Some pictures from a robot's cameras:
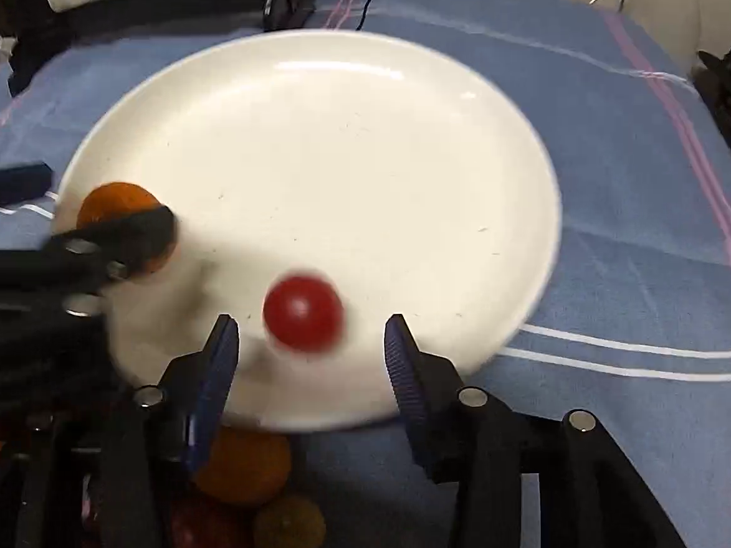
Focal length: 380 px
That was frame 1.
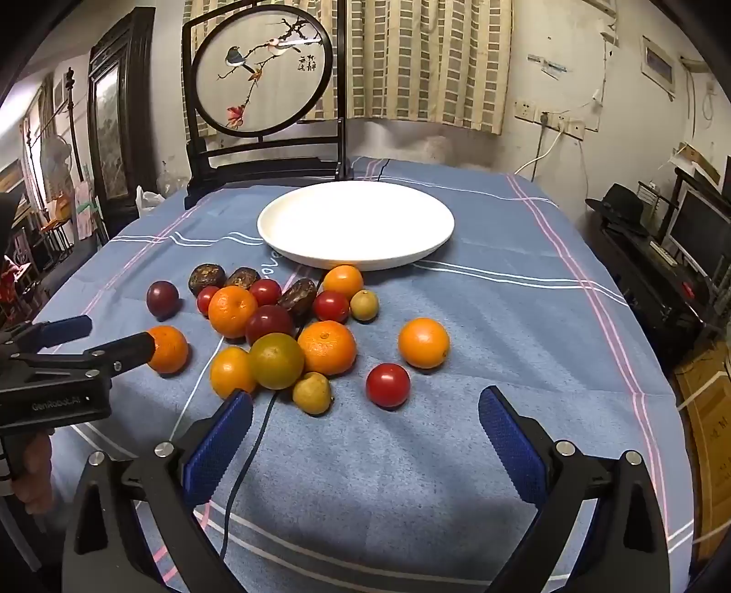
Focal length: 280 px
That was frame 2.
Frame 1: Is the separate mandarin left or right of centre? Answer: left
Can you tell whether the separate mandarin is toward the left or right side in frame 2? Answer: left
